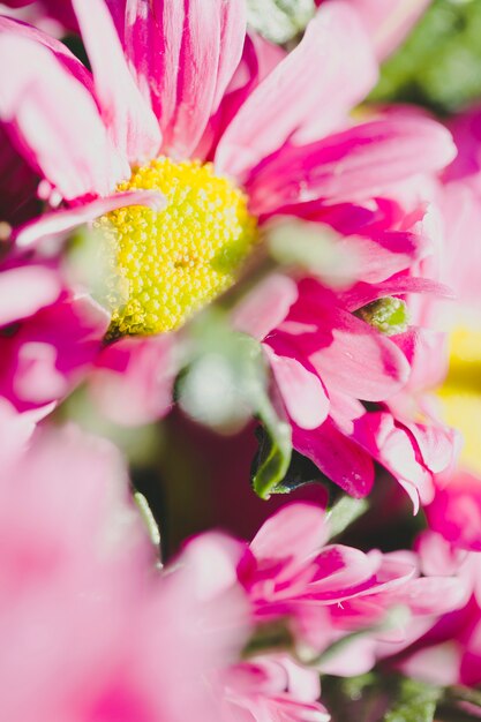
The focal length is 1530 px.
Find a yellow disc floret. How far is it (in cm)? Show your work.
Pixel: (171, 246)
Opposite edges: (113, 336), (217, 177)
Size in pixels = √((217 − 113)² + (336 − 177)²) = 190 px
True size ≈ 1.7 cm
Depth = focal length × true size / size in pixels = 1530 × 1.7 / 190 = 13.7 cm
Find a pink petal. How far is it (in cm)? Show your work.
Pixel: (352, 162)
Opposite edges: (250, 189), (451, 138)
Size in pixels = √((451 − 250)² + (189 − 138)²) = 207 px
True size ≈ 1.8 cm
Depth = focal length × true size / size in pixels = 1530 × 1.8 / 207 = 13.3 cm
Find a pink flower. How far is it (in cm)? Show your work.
Pixel: (339, 588)
Opposite edges: (245, 554), (431, 623)
Size in pixels = √((431 − 245)² + (623 − 554)²) = 198 px
True size ≈ 1.6 cm
Depth = focal length × true size / size in pixels = 1530 × 1.6 / 198 = 12.4 cm
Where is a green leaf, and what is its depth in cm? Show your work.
Pixel: (234, 392)
Opposite edges: (195, 321), (285, 489)
Size in pixels = √((285 − 195)² + (489 − 321)²) = 191 px
True size ≈ 1.5 cm
Depth = focal length × true size / size in pixels = 1530 × 1.5 / 191 = 12.0 cm
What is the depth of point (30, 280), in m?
0.12
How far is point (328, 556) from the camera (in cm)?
12.6
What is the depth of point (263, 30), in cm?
14.3
